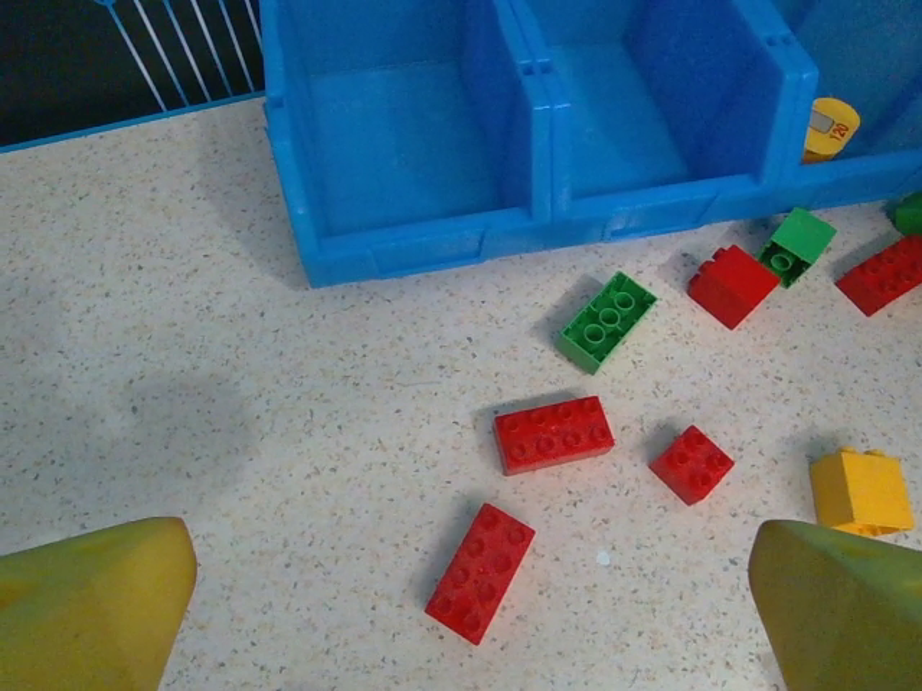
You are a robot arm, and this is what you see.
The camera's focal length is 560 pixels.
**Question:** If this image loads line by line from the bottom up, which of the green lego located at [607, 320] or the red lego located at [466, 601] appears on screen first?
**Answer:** the red lego

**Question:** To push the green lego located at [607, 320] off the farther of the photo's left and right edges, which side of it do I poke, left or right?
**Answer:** right

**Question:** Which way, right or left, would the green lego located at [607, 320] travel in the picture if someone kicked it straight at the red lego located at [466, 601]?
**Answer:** left

